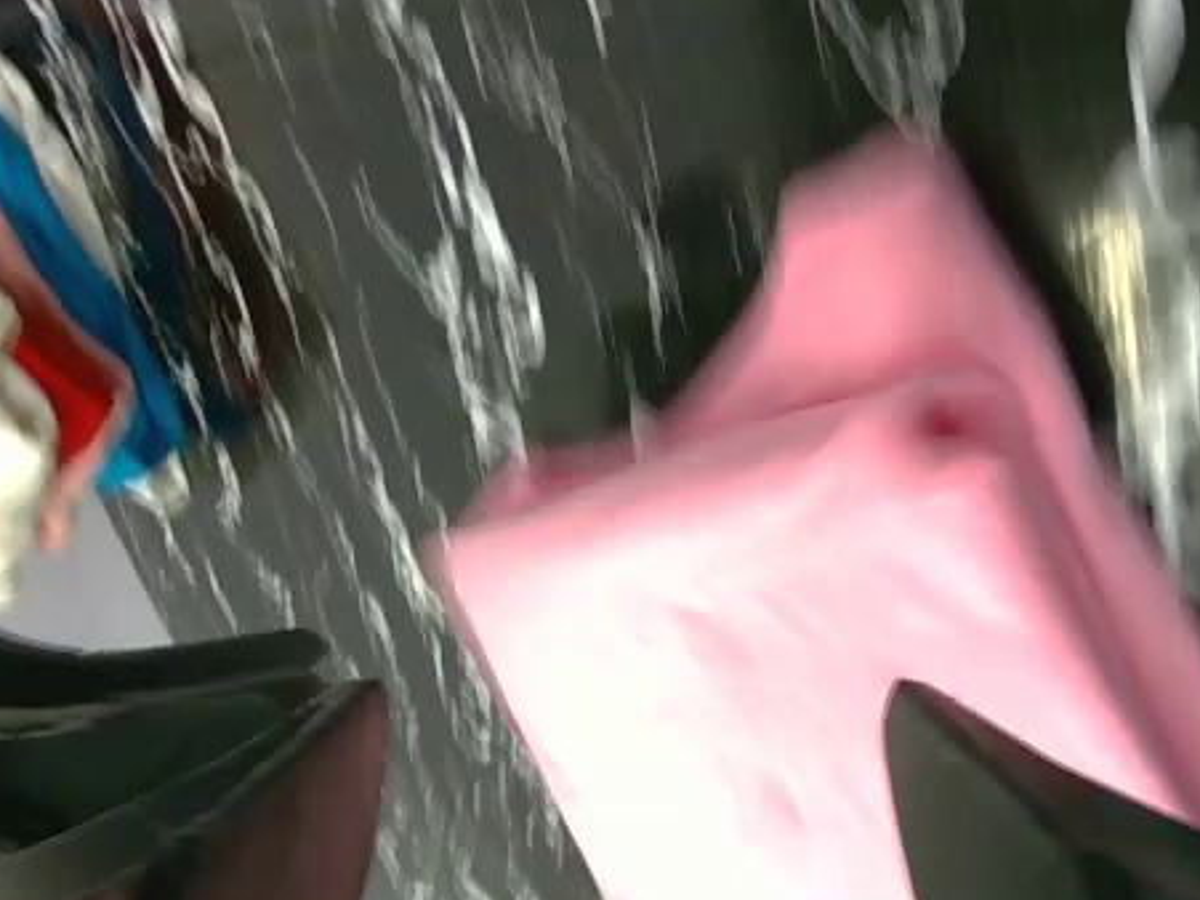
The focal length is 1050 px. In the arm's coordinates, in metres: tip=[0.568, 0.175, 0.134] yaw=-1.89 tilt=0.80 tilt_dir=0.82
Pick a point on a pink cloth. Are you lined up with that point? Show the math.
Pink cloth: pixel (905, 453)
Where the gripper would land if lowered vertically: (995, 444)
Offset right in the picture ≈ -0.017 m
Offset up in the picture ≈ -0.006 m
Picture right, in the arm's axes = (cos(yaw), sin(yaw)) = (cos(-1.89), sin(-1.89)) = (-0.314, -0.949)
Picture up, in the arm's axes = (-sin(yaw), cos(yaw)) = (0.949, -0.314)
Move = offset right × picture right + offset up × picture up = -0.017 × (-0.314, -0.949) + (-0.006) × (0.949, -0.314) = (0.000, 0.018) m
Goal = tip + move = (0.568, 0.175) + (0.000, 0.018) = (0.568, 0.193) m
Length of the move = √(0.000² + 0.018²) = 0.018 m
Lined up (within 0.02 m)? 0.018 < 0.02, so yes
